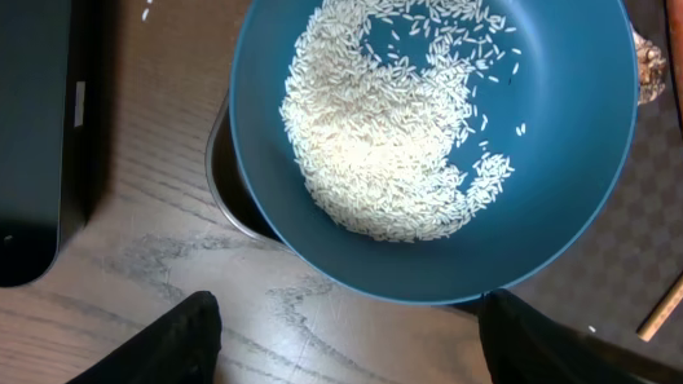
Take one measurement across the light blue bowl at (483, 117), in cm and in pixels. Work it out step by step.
True size ~ 19.8 cm
Opposite edges: (232, 117), (634, 117)
Size in the image = 634 - 232 = 402 px
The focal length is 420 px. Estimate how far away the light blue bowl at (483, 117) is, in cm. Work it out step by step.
Depth = focal length * true size / size in the image = 420 * 19.8 / 402 = 20.7 cm
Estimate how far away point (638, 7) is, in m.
0.25
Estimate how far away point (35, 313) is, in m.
0.25
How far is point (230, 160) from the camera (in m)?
0.24
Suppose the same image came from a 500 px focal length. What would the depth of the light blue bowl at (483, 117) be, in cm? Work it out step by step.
Depth = focal length * true size / size in the image = 500 * 19.8 / 402 = 24.6 cm
